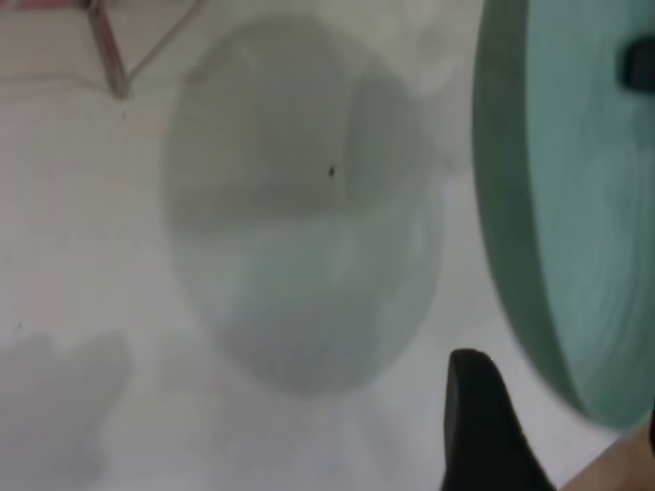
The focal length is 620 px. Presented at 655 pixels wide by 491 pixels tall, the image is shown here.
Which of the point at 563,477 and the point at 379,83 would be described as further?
the point at 563,477

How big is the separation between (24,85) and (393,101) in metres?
0.22

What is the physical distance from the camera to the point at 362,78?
0.39 metres

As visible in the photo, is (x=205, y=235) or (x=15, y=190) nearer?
(x=15, y=190)

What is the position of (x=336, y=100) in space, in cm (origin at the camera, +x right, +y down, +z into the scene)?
(0.1, -9.1, 37.4)

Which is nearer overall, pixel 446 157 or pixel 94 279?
pixel 94 279

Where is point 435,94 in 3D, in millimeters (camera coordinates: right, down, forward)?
(70, -110, 435)

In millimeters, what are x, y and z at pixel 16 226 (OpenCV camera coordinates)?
(-127, -11, 254)

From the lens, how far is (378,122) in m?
0.40

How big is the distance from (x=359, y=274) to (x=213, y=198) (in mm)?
104

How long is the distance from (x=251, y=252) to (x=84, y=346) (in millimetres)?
94

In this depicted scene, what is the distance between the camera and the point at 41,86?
0.872 feet

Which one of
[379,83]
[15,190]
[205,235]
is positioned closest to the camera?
[15,190]

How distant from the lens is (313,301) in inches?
13.74

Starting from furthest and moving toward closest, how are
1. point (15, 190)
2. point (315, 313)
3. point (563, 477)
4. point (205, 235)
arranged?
point (563, 477) → point (315, 313) → point (205, 235) → point (15, 190)

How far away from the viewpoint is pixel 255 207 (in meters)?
0.33

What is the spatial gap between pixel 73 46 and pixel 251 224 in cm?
11.5

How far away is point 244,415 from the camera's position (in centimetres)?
31.3

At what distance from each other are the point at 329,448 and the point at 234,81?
0.671 feet

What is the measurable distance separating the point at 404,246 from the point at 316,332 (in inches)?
3.57

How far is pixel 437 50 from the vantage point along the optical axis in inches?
17.33

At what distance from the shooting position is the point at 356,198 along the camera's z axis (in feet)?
1.24

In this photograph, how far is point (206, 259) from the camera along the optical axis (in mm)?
308
